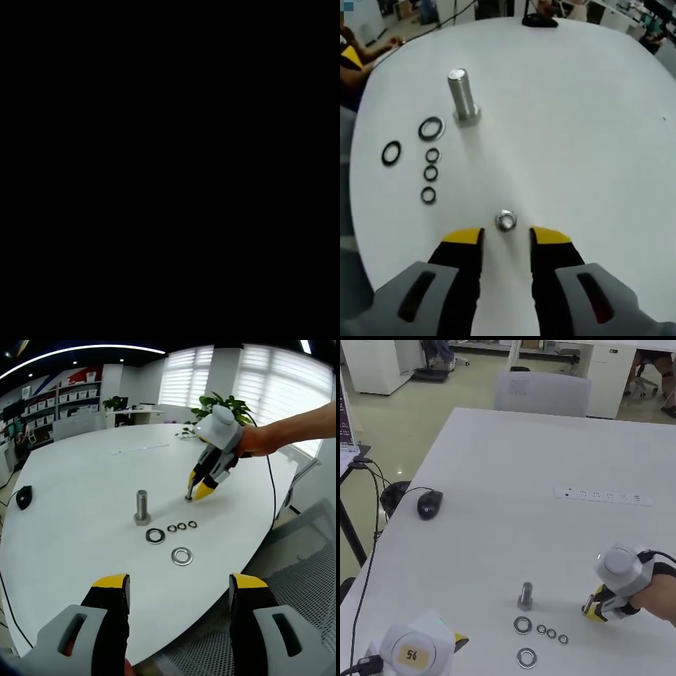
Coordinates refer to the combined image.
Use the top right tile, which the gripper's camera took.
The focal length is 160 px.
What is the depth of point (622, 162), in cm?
16.3
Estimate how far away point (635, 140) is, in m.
0.176
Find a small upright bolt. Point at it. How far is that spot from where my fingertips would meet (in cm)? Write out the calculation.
Where the fingertips would meet: at (505, 232), depth ≈ 12.5 cm
Small upright bolt: at (506, 220), depth ≈ 14.0 cm
Ahead = object depth - fingertip depth = 14.0 - 12.5 = 1.5 cm
Right of the fingertips ≈ 0.1 cm
Down from the fingertips ≈ -0.5 cm
Straight-line distance = √(ahead² + right² + down²) = √(1.5² + 0.1² + (-0.5)²) = 1.6 cm
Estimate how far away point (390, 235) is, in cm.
13.0
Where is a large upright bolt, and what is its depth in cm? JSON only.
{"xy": [461, 94], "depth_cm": 14.2}
